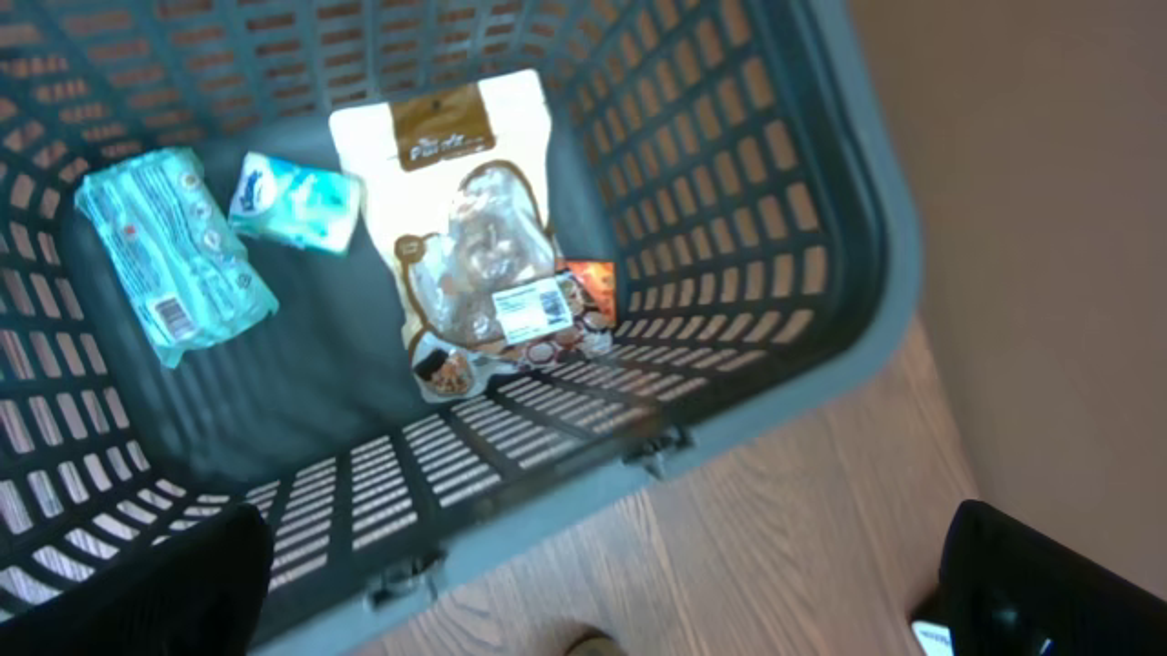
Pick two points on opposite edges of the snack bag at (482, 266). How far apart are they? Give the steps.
Real size ≈ 21.3 cm
Endpoints: (432, 94), (514, 372)
Size in the image = √((514 - 432)² + (372 - 94)²) = 290 px
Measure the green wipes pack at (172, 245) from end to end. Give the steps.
Real size ≈ 12.3 cm
Endpoints: (127, 161), (223, 341)
Size in the image = √((223 - 127)² + (341 - 161)²) = 204 px
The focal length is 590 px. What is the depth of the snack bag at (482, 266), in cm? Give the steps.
Depth = focal length × real size / size in the image = 590 × 21.3 / 290 = 43.3 cm
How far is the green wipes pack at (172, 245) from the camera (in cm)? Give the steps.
Depth = focal length × real size / size in the image = 590 × 12.3 / 204 = 35.6 cm
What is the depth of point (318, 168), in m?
0.40
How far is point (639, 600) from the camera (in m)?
0.52
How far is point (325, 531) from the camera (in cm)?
26.0
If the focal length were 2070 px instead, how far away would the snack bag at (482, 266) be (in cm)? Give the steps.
Depth = focal length × real size / size in the image = 2070 × 21.3 / 290 = 152.0 cm
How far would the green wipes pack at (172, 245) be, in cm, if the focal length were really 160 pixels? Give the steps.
Depth = focal length × real size / size in the image = 160 × 12.3 / 204 = 9.6 cm
